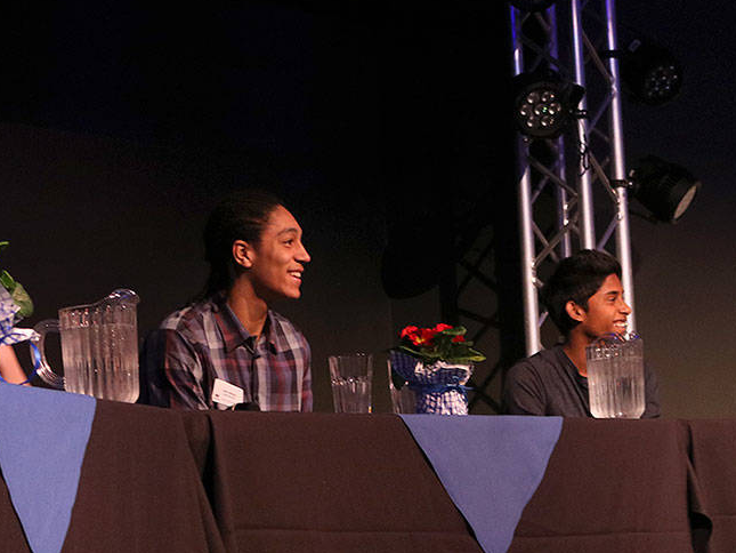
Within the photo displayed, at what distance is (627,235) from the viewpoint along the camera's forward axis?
562cm

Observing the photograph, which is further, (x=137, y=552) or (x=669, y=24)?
(x=669, y=24)

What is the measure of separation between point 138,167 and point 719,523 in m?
2.79

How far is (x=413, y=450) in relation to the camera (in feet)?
8.25

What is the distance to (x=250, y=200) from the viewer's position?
11.3 ft

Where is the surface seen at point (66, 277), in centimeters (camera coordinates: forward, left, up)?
(500, 94, 0)

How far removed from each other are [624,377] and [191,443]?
120cm

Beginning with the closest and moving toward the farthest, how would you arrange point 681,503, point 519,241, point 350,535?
point 350,535 → point 681,503 → point 519,241

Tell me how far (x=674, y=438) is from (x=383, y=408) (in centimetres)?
325

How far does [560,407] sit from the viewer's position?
3.93m

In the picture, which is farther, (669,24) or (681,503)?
(669,24)

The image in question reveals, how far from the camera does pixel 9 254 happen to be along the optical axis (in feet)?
15.9

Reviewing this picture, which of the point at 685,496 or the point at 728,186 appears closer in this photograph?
the point at 685,496

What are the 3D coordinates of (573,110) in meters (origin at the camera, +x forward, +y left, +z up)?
(5.53, -0.69, 0.56)

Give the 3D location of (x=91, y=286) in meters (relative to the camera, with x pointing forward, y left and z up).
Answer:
(5.08, 0.87, -0.03)

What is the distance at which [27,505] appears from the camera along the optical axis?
1746 millimetres

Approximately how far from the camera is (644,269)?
6213 mm

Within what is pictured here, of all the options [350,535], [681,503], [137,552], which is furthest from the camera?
[681,503]

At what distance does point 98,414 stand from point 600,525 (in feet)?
3.90

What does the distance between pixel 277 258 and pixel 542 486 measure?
3.07 feet

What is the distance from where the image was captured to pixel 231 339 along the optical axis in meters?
3.34

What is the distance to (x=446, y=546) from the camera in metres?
2.53

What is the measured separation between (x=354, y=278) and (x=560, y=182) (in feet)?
3.04
